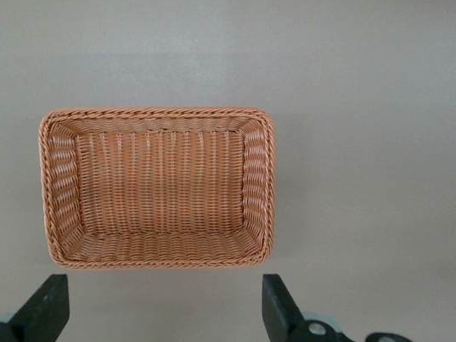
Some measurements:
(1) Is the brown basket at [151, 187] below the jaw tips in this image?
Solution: No.
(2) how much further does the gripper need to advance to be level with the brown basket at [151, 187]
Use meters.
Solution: 0.379 m.
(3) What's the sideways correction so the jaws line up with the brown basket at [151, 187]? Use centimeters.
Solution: Something like 4.9 cm to the left.
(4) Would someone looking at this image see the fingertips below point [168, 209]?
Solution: Yes.
